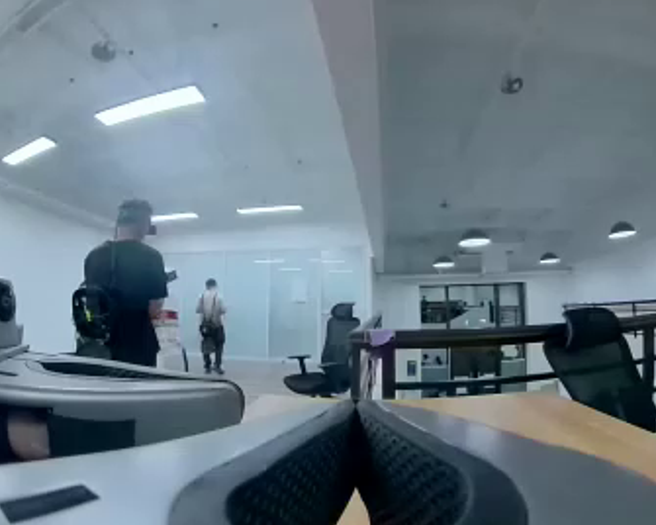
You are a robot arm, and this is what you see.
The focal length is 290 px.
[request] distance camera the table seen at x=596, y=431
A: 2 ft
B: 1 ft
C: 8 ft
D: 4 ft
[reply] A: 2 ft
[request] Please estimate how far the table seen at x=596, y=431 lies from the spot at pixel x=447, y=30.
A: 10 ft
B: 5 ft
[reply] A: 10 ft
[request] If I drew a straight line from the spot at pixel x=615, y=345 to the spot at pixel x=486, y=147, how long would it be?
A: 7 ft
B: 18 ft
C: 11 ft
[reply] C: 11 ft
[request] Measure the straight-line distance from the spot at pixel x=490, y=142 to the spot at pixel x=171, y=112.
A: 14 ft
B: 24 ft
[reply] A: 14 ft
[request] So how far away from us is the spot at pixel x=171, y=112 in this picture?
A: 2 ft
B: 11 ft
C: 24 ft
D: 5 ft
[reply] B: 11 ft
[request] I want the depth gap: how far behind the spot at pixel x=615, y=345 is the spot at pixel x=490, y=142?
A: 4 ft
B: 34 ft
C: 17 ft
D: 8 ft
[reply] D: 8 ft
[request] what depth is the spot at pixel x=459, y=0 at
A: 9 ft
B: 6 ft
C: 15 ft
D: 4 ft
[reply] B: 6 ft
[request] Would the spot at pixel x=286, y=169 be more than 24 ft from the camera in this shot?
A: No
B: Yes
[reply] A: No
